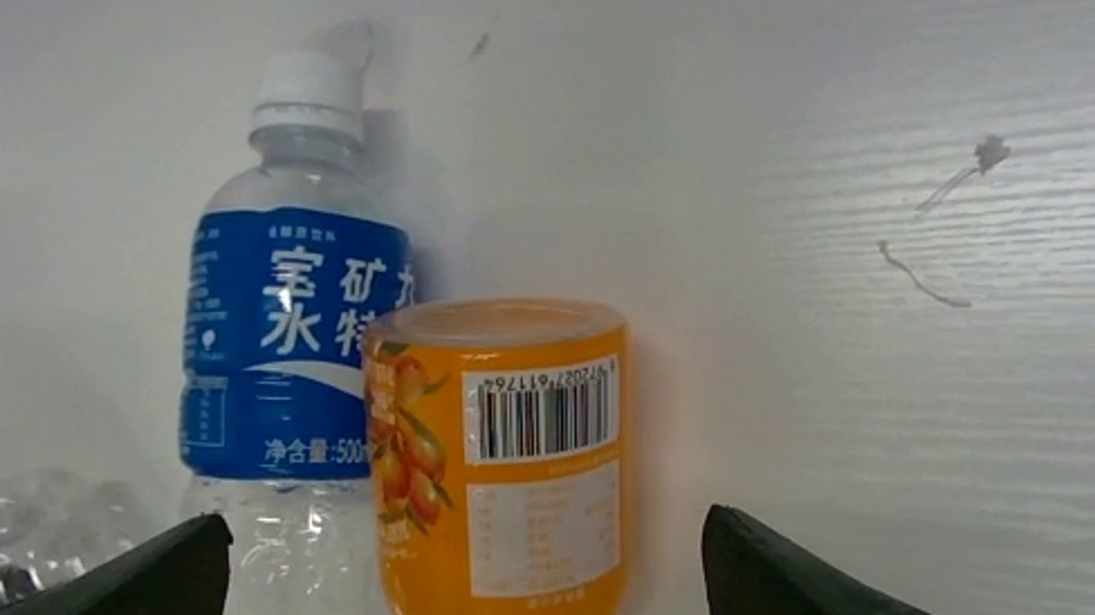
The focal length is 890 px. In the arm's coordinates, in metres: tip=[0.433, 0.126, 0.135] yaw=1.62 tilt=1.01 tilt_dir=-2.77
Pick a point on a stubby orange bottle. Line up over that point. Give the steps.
Stubby orange bottle: at (503, 501)
Where the gripper would land: (573, 517)
Offset right in the picture ~ -0.012 m
Offset up in the picture ~ 0.004 m
Picture right, in the arm's axes = (cos(yaw), sin(yaw)) = (cos(1.62), sin(1.62)) = (-0.049, 0.999)
Picture up, in the arm's axes = (-sin(yaw), cos(yaw)) = (-0.999, -0.049)
Move = offset right * picture right + offset up * picture up = -0.012 * (-0.049, 0.999) + 0.004 * (-0.999, -0.049) = (-0.003, -0.012) m
Target = tip + move = (0.433, 0.126) + (-0.003, -0.012) = (0.430, 0.114) m
Length of the move = sqrt((-0.003)**2 + (-0.012)**2) = 0.012 m
Lined up to begin with (within 0.02 m)? 0.012 < 0.02, so yes
